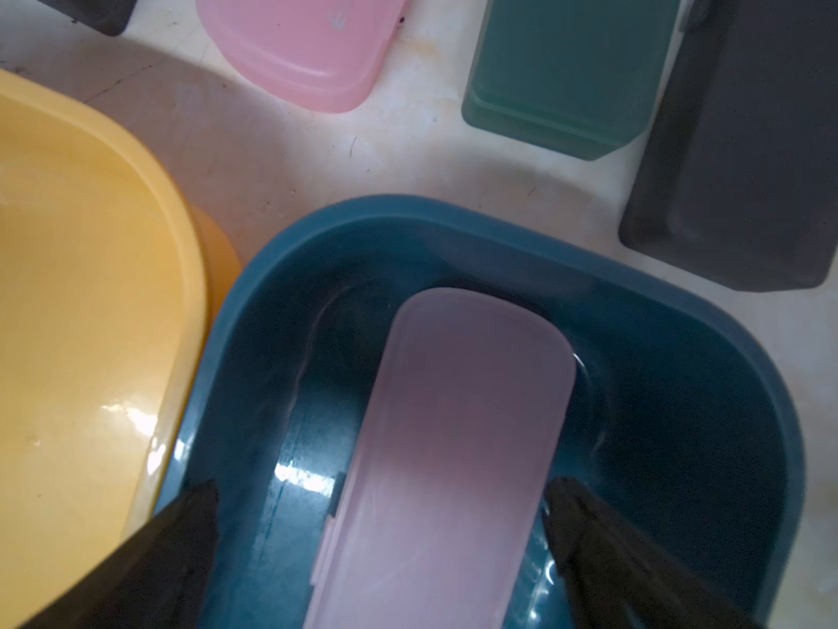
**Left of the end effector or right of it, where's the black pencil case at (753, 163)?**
Right

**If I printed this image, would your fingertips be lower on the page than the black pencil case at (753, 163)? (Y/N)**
Y

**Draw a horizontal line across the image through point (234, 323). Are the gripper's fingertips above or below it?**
Below

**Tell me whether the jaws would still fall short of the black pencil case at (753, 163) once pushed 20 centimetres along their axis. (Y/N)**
N

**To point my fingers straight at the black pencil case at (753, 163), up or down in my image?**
Up

